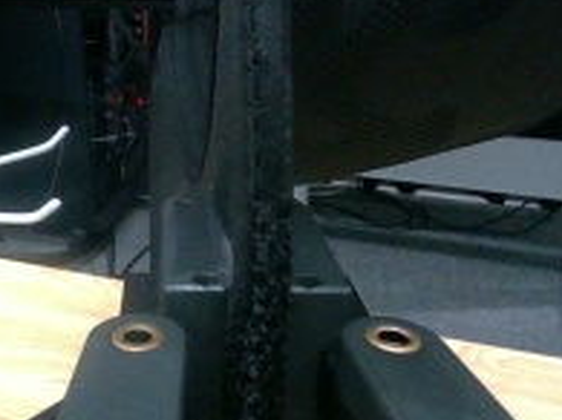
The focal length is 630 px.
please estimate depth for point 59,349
approx. 46.4 cm
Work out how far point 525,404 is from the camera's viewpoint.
approx. 46.2 cm
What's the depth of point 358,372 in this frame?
approx. 7.2 cm
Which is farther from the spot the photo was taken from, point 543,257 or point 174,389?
point 543,257
